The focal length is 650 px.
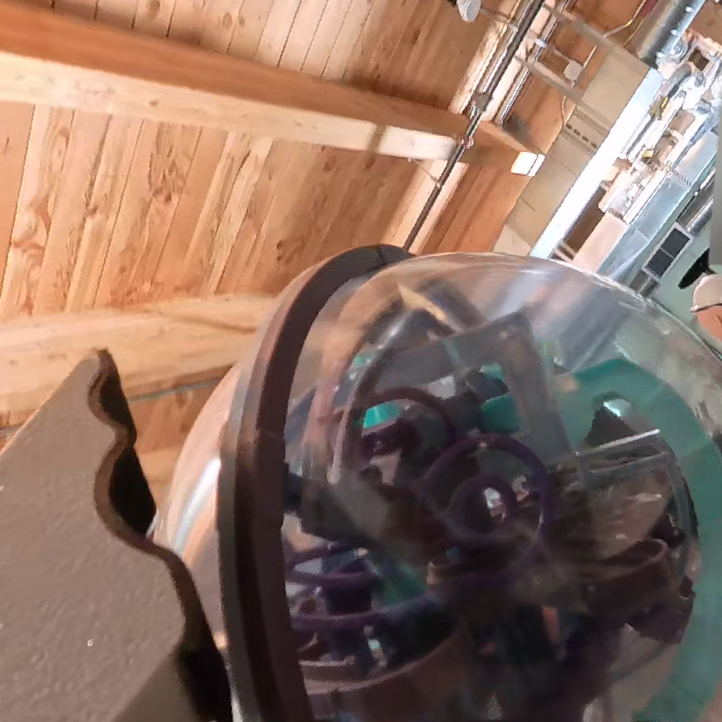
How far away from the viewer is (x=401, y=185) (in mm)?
4113

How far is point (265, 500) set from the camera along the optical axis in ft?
0.368

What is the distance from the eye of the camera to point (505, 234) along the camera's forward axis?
4006mm

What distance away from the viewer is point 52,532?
0.090 m

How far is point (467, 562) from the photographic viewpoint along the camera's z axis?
11.7 centimetres

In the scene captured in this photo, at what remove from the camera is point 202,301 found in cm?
363.9

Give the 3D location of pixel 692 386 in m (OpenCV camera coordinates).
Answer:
(0.078, 0.006, 0.139)

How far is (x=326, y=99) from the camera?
2.926 metres

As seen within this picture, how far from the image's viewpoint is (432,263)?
15.4 centimetres

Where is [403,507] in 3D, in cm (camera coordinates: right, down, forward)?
(1.0, 2.8, 12.1)

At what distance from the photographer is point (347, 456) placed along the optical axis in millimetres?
125

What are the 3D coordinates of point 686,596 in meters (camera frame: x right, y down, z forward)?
(0.065, 0.047, 0.117)
